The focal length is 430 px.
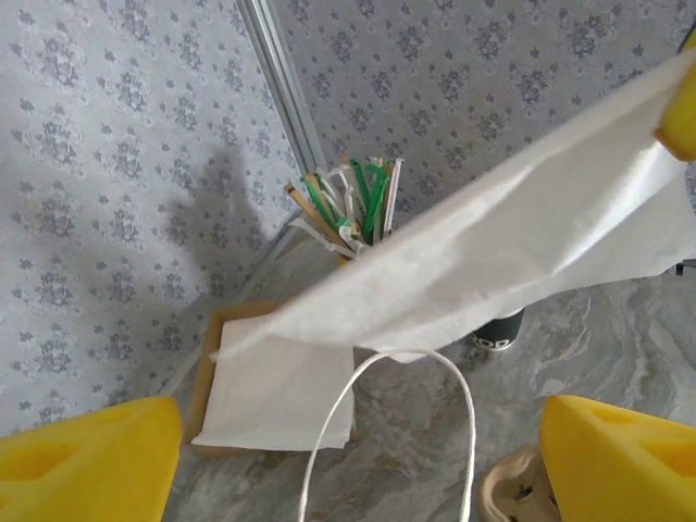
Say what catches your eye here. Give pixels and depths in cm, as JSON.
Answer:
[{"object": "brown tray", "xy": [283, 397], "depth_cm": 54.9}]

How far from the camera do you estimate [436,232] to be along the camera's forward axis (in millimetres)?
161

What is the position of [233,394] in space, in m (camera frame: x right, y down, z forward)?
(-0.168, 0.186, 0.596)

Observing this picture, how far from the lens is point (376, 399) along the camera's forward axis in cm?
56.9

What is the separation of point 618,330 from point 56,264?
2.347 feet

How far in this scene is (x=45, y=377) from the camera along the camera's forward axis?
52.3 cm

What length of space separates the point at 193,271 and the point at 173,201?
121 millimetres

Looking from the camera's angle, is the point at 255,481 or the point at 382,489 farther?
the point at 255,481

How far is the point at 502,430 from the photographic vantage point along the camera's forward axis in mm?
507

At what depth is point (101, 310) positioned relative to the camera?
1.874 feet

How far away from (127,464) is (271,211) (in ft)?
2.554

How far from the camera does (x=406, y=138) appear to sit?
749mm

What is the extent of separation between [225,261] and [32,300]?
30.1 cm

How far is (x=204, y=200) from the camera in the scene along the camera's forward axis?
687 millimetres

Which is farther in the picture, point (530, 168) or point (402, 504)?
point (402, 504)

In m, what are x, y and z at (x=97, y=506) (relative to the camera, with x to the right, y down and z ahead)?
(-0.040, 0.038, 0.066)

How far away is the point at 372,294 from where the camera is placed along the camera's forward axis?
0.195 meters

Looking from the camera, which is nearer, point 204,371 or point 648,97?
point 648,97
